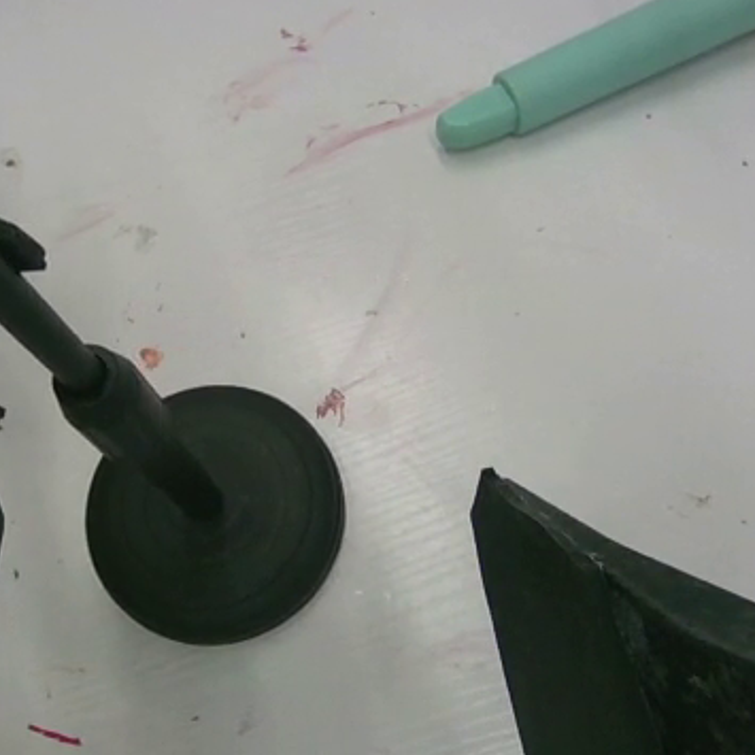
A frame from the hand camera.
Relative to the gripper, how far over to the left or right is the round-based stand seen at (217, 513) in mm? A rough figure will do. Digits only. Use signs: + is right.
-15

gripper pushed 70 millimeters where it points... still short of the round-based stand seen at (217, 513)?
Yes.

